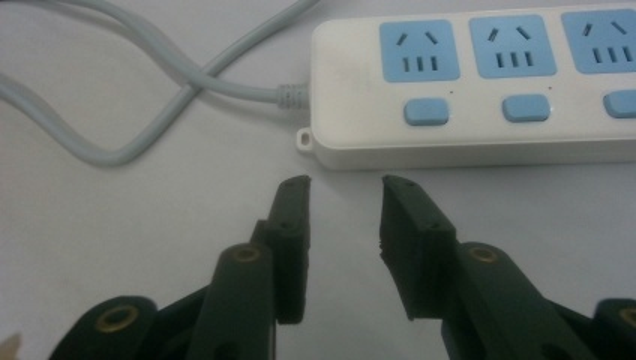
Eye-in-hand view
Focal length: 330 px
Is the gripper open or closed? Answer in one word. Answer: Open
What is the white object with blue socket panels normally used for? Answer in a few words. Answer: Powering several electrical devices
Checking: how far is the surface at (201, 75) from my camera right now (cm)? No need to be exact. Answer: about 17 cm
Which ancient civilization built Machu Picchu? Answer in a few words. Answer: The Inca
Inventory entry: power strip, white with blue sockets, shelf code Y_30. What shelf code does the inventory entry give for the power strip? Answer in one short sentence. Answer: The shelf code is Y_30.
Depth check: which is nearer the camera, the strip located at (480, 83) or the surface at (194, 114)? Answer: the strip located at (480, 83)
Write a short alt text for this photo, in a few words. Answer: Black gripper near a white power strip
